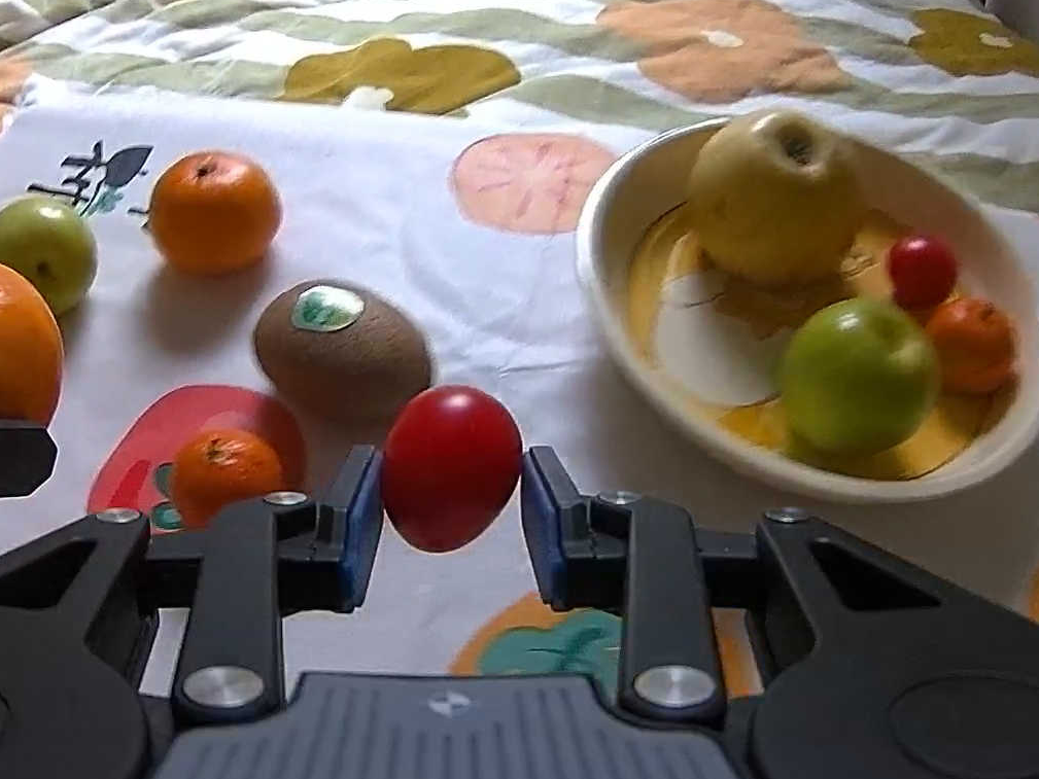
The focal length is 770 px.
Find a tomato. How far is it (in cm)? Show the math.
Pixel: (455, 441)
Edge pixels: (452, 386), (452, 550)
Span in the image = 550 - 386 = 164 px
True span ≈ 3.0 cm
Distance = focal length × true span / span in the image = 770 × 3.0 / 164 = 14.1 cm
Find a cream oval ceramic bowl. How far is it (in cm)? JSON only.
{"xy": [644, 181], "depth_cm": 31.2}
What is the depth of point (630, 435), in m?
0.26
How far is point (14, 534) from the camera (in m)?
0.23
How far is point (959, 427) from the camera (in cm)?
23.4
